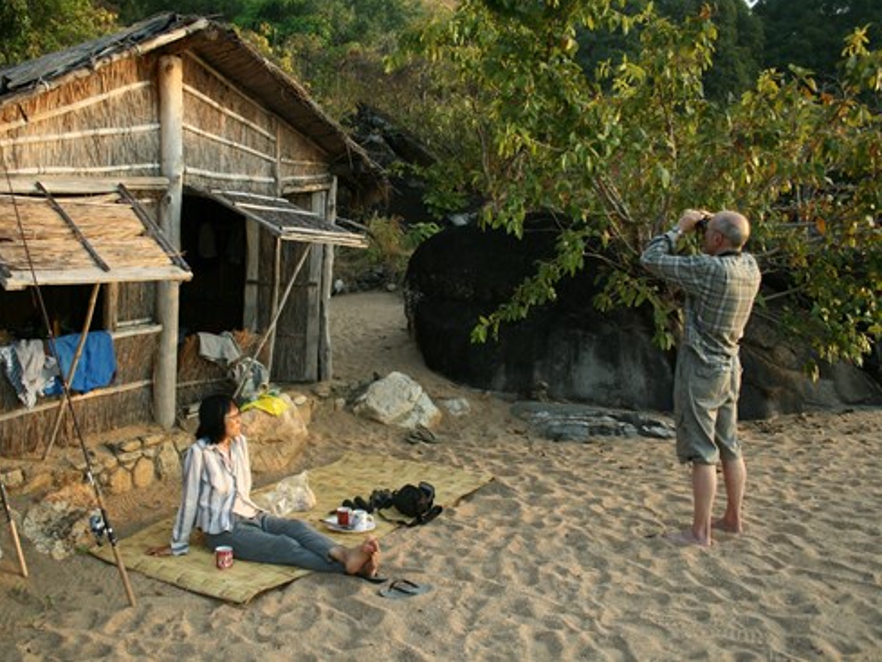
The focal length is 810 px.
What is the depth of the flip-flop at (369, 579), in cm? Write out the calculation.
Opposite edges: (354, 576), (387, 577)
True size ~ 20.2 cm
Size in the image = sqrt((387 - 354)**2 + (577 - 576)**2) = 33 px
Depth = focal length * true size / size in the image = 810 * 20.2 / 33 = 495.8 cm
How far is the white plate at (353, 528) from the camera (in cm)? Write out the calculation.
Opposite edges: (322, 525), (377, 524)
True size ~ 38.7 cm
Size in the image = sqrt((377 - 322)**2 + (525 - 524)**2) = 55 px
Depth = focal length * true size / size in the image = 810 * 38.7 / 55 = 569.9 cm
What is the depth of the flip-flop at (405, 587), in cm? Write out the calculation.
Opposite edges: (379, 589), (430, 589)
True size ~ 30.2 cm
Size in the image = 430 - 379 = 51 px
Depth = focal length * true size / size in the image = 810 * 30.2 / 51 = 479.6 cm
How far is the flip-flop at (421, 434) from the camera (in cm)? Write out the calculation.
Opposite edges: (405, 435), (436, 435)
True size ~ 32.7 cm
Size in the image = 436 - 405 = 31 px
Depth = focal length * true size / size in the image = 810 * 32.7 / 31 = 854.4 cm
